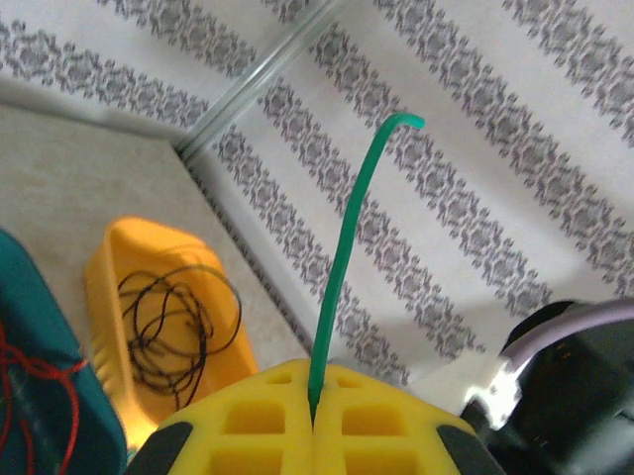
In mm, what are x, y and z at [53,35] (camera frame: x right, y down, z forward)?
(-306, -245, 459)

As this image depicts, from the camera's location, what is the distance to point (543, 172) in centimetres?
58.5

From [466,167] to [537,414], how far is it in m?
0.519

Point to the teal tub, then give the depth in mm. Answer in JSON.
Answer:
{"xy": [40, 417], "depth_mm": 297}

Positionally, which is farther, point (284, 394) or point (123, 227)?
point (123, 227)

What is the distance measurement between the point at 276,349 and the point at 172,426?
22.28 inches

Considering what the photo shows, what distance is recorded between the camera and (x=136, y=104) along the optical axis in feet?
2.071

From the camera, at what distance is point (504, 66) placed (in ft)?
1.948

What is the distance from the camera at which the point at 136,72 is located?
1.898 feet

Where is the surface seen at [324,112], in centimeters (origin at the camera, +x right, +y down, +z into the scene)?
(2.5, -23.4, 70.8)

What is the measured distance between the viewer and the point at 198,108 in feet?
2.416

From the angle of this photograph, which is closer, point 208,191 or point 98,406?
point 98,406

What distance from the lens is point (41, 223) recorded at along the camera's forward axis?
415mm

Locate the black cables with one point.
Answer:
[152, 321]

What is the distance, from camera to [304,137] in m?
0.725

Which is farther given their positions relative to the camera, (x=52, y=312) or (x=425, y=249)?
(x=425, y=249)

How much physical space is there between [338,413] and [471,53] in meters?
0.680

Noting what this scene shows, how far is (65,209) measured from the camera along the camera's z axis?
1.487 ft

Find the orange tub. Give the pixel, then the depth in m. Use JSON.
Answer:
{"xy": [110, 287], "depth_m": 0.354}

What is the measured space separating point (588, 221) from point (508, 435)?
1.685 ft

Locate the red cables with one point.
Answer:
[25,367]
